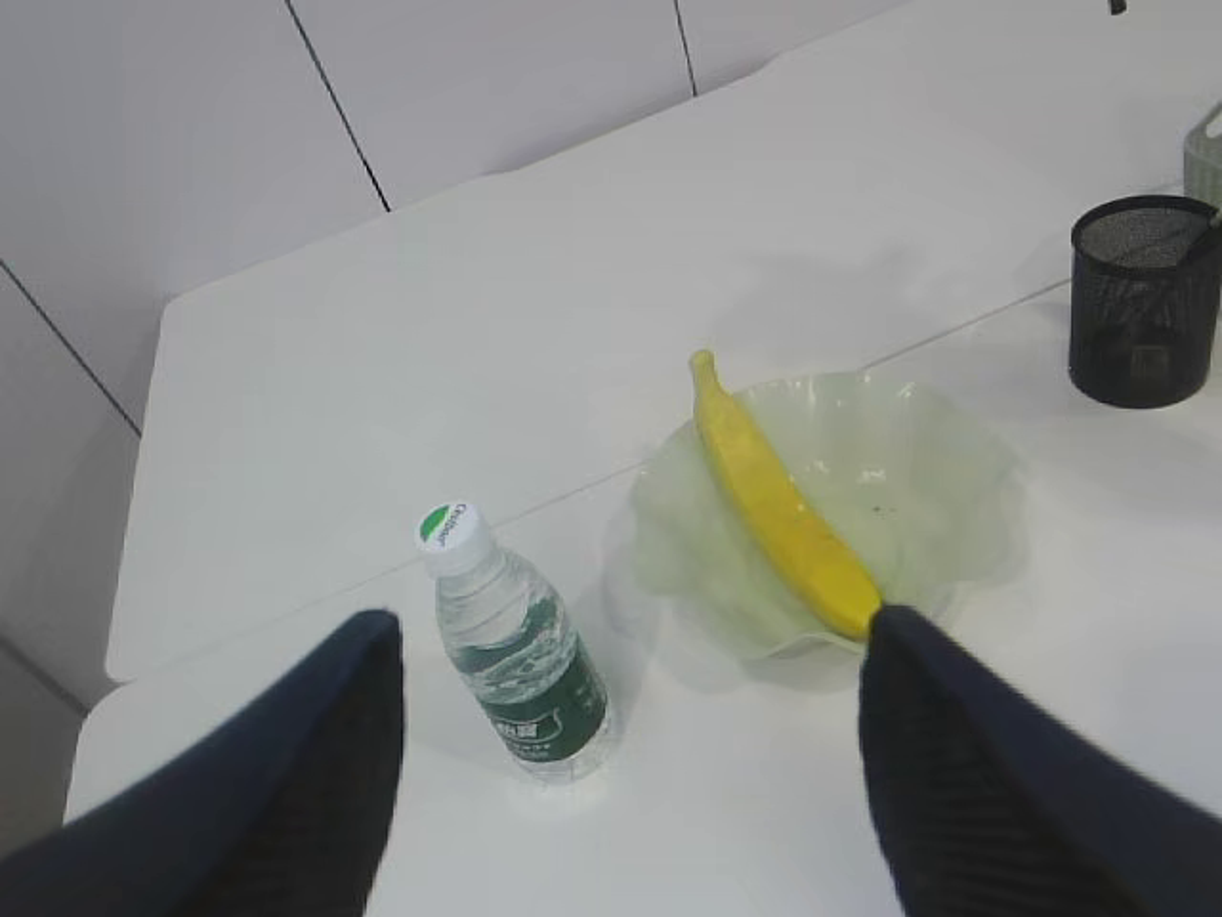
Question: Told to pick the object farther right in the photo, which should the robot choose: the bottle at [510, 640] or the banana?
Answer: the banana

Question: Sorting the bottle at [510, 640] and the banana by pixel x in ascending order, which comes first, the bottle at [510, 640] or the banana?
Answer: the bottle

